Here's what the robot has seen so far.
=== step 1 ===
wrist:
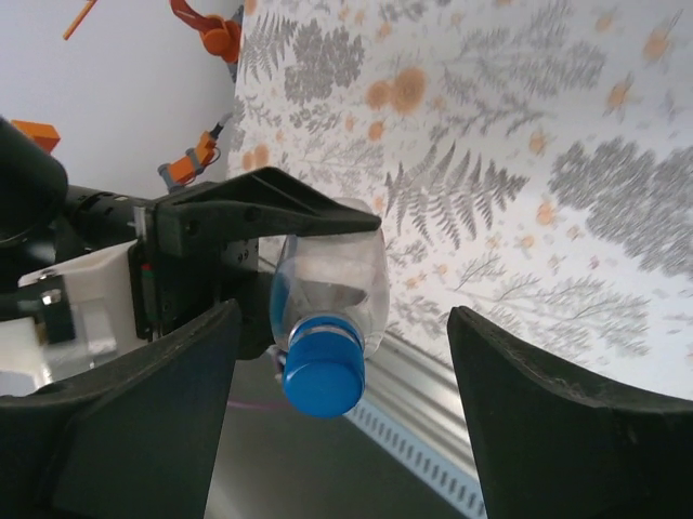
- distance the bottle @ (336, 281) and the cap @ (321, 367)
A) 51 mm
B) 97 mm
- A) 51 mm
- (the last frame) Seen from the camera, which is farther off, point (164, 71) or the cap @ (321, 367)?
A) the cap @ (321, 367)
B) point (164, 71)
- B) point (164, 71)
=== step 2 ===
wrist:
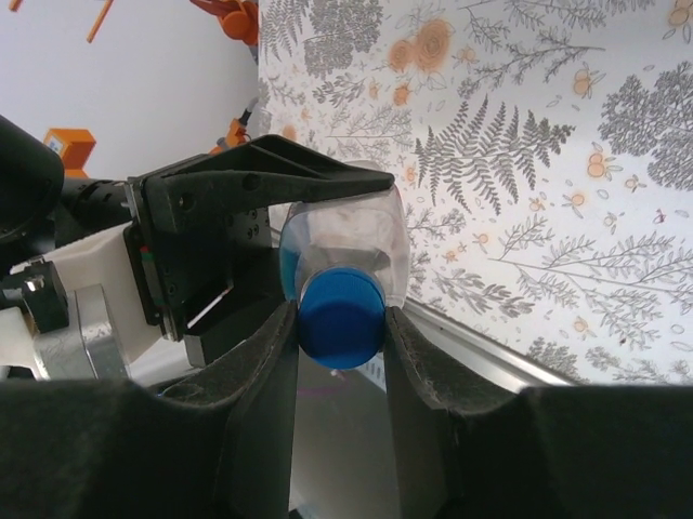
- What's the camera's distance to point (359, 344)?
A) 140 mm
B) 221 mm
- A) 140 mm
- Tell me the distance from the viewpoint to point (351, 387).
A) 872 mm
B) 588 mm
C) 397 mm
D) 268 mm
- B) 588 mm
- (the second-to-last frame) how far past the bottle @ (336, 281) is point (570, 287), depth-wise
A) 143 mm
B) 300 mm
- A) 143 mm
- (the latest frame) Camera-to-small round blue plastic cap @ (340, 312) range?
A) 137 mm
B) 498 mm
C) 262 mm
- A) 137 mm
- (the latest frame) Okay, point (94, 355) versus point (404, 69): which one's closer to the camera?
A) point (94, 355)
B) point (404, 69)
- A) point (94, 355)
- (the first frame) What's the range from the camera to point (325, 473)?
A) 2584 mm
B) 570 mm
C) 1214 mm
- B) 570 mm
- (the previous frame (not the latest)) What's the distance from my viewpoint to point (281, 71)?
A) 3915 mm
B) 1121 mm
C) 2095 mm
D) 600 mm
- D) 600 mm
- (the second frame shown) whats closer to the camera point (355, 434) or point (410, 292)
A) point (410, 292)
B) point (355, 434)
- A) point (410, 292)
